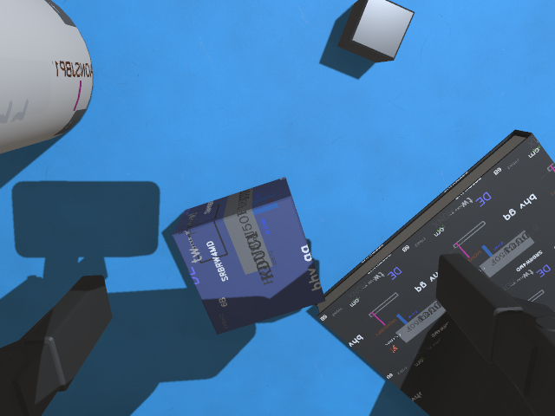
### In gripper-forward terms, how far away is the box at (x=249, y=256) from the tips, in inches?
2.5 in

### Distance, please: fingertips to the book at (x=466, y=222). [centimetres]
14.3 cm

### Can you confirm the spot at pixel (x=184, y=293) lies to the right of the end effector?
no

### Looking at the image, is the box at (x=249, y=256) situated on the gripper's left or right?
left

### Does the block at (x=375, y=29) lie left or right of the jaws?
right

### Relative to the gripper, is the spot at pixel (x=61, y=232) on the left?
yes

